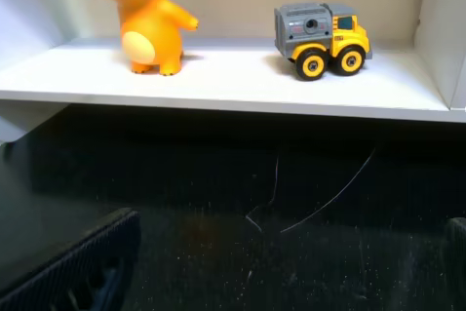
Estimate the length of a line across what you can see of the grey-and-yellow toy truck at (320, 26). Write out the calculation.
True size ≈ 6.1 cm
Endpoints: (318, 4), (325, 66)
Size in the image = sqrt((325 - 318)^2 + (66 - 4)^2) = 62 px
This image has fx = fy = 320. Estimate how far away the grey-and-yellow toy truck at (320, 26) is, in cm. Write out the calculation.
Depth = focal length * true size / size in the image = 320 * 6.1 / 62 = 31.5 cm
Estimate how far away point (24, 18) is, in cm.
43.1
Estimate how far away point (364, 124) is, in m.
0.426
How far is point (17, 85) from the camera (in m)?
0.361
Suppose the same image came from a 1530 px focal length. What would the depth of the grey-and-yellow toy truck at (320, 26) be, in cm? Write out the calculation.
Depth = focal length * true size / size in the image = 1530 * 6.1 / 62 = 150.5 cm
